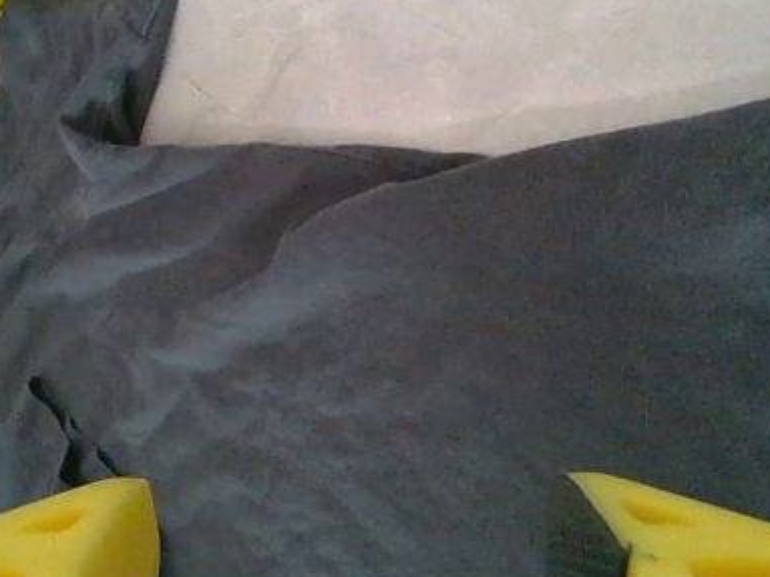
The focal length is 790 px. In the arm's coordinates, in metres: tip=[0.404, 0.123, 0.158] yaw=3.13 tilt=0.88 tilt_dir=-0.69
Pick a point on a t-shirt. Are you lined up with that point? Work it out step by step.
T-shirt: pixel (511, 340)
Where the gripper would land if it went straight down: (743, 373)
Gap right in the image ≈ -0.068 m
Gap up in the image ≈ 0.004 m
Image right, in the arm's axes = (cos(yaw), sin(yaw)) = (cos(3.13), sin(3.13)) = (-1.000, 0.012)
Image up, in the arm's axes = (-sin(yaw), cos(yaw)) = (-0.012, -1.000)
Move = gap right × image right + gap up × image up = -0.068 × (-1.000, 0.012) + 0.004 × (-0.012, -1.000) = (0.068, -0.005) m
Goal = tip + move = (0.404, 0.123) + (0.068, -0.005) = (0.472, 0.118) m
Distance to move = √(0.068² + (-0.005)²) = 0.068 m
Lined up (within 0.02 m)? 0.068 ≥ 0.02, so no
